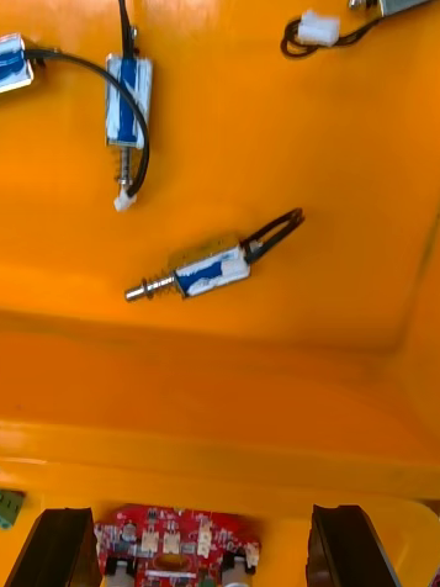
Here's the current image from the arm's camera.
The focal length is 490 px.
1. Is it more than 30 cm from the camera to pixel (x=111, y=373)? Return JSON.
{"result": false}
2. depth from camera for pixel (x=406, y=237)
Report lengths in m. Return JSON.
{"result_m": 0.20}
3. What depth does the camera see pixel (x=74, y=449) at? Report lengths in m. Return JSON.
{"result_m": 0.16}
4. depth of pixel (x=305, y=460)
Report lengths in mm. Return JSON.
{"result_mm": 164}
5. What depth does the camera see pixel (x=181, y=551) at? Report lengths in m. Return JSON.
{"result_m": 0.25}
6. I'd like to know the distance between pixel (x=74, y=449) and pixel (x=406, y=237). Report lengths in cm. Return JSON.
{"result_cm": 15}
